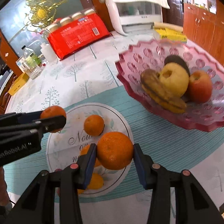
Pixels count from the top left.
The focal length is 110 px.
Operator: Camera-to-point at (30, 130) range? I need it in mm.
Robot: Around 72 mm.
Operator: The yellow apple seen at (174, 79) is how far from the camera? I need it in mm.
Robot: It's about 157 mm away.
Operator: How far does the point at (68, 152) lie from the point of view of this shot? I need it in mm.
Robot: Roughly 197 mm from the viewpoint.
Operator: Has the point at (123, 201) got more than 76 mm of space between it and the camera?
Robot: yes
